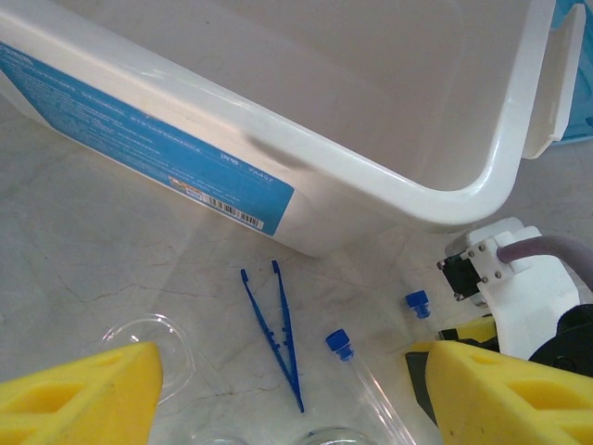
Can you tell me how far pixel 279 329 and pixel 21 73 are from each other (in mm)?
222

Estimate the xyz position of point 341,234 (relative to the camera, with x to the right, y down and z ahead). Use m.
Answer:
(0.029, 0.006, 0.210)

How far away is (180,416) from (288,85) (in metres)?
0.28

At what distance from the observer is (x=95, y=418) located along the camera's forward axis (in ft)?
0.21

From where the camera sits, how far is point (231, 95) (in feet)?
0.41

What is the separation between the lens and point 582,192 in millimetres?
365

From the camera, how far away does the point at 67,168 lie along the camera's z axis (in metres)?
0.28

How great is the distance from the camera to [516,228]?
0.648ft

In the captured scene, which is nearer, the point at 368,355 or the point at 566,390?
the point at 566,390

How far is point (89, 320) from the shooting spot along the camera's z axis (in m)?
0.25

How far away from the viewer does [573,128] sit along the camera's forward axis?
0.38m

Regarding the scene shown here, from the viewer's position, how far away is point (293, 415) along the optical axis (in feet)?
0.82

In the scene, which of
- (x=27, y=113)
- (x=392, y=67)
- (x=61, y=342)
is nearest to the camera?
(x=61, y=342)

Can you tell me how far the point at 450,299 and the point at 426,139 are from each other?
0.15 m

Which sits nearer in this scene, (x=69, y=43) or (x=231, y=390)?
(x=69, y=43)

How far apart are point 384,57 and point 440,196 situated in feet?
0.81

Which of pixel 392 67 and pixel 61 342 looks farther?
pixel 392 67

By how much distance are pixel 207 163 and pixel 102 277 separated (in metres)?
0.13

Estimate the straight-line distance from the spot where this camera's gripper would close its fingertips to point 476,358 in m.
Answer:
0.04

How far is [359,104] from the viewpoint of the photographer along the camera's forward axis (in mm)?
343

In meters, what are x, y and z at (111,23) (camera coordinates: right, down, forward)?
(-0.159, -0.177, 0.319)

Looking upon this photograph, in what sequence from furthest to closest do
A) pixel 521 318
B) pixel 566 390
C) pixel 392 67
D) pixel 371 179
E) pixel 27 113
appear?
pixel 392 67
pixel 27 113
pixel 521 318
pixel 371 179
pixel 566 390

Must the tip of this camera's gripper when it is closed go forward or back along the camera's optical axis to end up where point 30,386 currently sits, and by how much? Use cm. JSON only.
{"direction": "back", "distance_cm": 2.4}

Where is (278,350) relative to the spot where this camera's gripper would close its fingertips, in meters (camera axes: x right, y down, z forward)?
(-0.010, 0.056, 0.169)

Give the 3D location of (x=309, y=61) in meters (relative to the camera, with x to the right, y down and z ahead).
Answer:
(0.018, -0.156, 0.348)

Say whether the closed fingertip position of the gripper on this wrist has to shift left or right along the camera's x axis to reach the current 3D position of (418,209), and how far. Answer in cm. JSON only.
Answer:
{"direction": "right", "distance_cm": 4.2}

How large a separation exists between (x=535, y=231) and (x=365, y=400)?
0.16m
